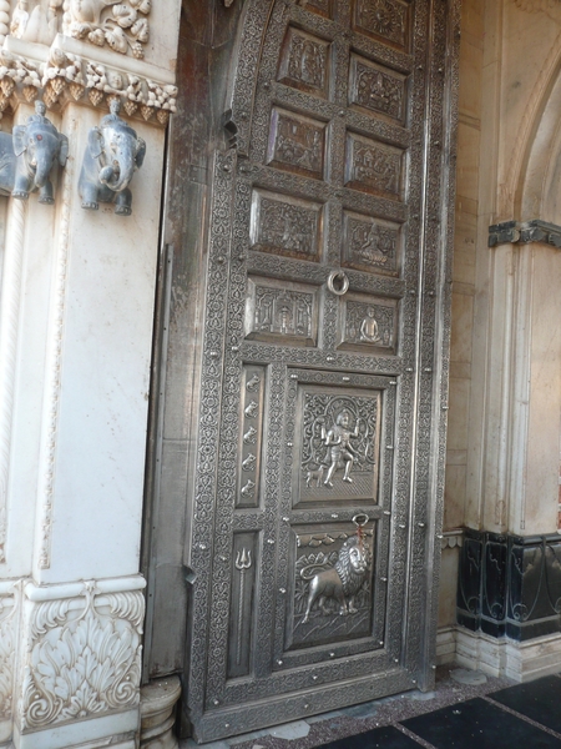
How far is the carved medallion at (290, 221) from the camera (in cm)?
285.2
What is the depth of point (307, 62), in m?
2.90
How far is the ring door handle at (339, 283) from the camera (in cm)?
296.1
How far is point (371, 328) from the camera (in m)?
3.06
